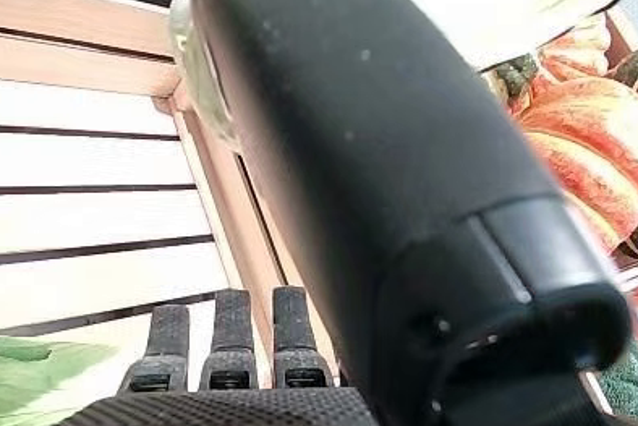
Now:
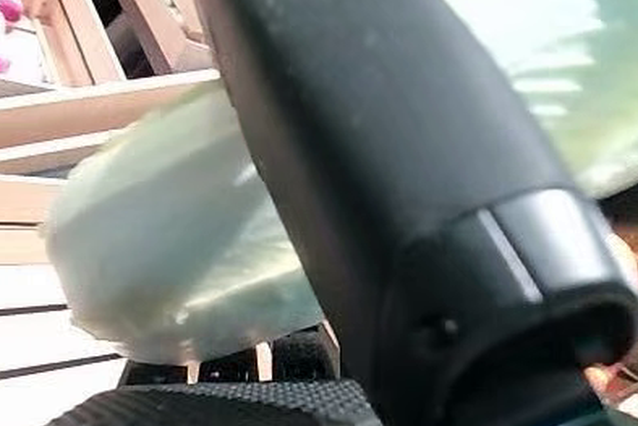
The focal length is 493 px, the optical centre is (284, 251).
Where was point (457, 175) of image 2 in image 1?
moved
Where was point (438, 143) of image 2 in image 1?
moved
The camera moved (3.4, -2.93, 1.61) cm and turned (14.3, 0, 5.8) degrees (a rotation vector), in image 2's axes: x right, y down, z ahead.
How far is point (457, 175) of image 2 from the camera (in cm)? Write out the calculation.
Match in image 1: it moved, so can't triangulate
Depth by eye: about 5.7 cm
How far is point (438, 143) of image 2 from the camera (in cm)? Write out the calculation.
Match in image 1: it moved, so can't triangulate
Depth by eye: about 5.9 cm
